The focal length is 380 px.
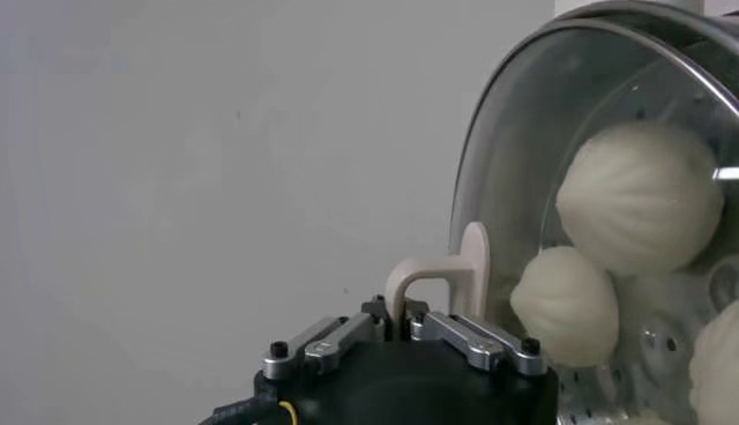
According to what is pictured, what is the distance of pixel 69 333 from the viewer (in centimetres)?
49.0

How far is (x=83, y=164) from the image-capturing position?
480mm

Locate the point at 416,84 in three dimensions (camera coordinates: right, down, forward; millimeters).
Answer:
(55, -168, 485)

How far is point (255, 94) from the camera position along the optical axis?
0.48 m

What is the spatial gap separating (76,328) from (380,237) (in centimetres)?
41.4

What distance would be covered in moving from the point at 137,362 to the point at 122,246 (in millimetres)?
153

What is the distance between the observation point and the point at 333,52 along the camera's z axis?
481mm

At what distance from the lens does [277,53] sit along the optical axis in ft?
1.57

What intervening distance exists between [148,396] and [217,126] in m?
0.37

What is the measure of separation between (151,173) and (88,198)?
88mm

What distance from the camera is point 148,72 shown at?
1.565ft

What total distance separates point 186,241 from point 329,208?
0.624ft

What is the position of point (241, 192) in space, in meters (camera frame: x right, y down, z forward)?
(-0.168, -0.030, 0.486)

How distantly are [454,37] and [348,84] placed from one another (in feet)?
0.49

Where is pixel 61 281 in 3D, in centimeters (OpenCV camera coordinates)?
(-40.4, 8.4, 48.7)

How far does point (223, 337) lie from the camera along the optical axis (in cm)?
49.4

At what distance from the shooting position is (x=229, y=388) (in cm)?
49.8

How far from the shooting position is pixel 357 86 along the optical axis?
483 millimetres
